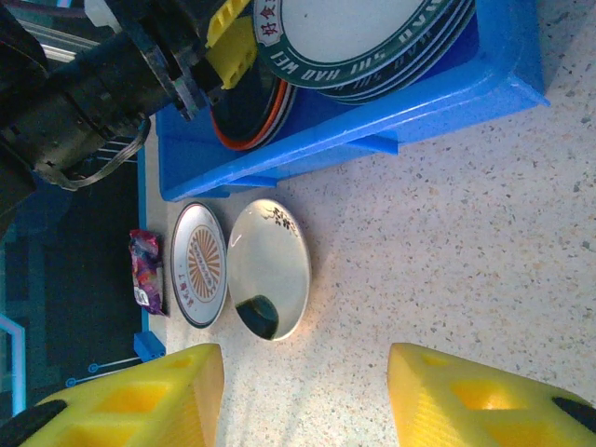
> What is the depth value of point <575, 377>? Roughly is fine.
Around 20cm.
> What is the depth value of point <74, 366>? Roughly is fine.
Around 70cm.
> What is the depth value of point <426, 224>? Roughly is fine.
Around 27cm.
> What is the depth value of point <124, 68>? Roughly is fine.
Around 24cm.
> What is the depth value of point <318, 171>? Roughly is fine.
Around 35cm.
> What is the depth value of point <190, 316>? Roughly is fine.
Around 54cm.
